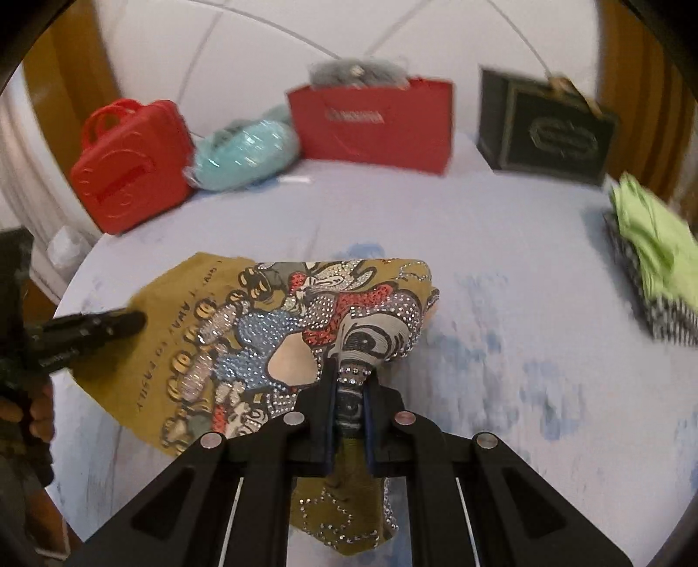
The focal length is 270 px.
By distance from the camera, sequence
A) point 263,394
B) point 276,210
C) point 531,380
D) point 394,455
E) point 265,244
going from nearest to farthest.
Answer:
1. point 394,455
2. point 263,394
3. point 531,380
4. point 265,244
5. point 276,210

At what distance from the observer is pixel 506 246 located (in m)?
0.281

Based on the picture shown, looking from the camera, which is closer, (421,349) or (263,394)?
(263,394)

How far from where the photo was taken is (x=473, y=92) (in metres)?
0.508

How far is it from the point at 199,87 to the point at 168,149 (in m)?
0.376

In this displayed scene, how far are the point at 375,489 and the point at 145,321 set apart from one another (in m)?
0.200

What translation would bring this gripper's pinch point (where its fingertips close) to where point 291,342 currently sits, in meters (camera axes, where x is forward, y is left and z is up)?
(0.023, 0.032, 0.010)

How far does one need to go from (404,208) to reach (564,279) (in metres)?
0.230

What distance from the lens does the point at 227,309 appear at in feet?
0.605

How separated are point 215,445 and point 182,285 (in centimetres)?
17.3

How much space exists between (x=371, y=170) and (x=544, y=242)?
294 mm

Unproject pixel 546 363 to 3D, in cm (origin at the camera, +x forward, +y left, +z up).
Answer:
(19.4, -18.8, -6.3)

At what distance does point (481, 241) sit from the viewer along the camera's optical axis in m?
0.291

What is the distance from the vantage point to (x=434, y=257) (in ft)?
0.944

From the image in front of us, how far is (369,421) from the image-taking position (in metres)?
0.079

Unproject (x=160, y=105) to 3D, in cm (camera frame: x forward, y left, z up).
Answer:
(32.3, 35.2, 36.2)

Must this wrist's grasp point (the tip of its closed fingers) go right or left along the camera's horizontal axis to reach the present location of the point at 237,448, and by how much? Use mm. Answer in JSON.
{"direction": "left", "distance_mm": 33}

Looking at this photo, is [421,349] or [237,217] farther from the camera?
[237,217]

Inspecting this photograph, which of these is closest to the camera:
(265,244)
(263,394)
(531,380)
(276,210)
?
(263,394)

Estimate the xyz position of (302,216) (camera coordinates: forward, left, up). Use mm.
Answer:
(367, 61, 112)

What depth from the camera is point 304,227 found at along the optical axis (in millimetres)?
352

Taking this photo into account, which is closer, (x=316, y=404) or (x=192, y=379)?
(x=316, y=404)

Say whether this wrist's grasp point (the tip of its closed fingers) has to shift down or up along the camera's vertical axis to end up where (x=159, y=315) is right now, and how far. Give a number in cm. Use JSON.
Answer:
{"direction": "up", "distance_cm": 2.1}

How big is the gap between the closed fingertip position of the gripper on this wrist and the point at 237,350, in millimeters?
77

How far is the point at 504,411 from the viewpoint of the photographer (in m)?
0.181

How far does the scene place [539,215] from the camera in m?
0.306

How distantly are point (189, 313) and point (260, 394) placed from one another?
0.094m
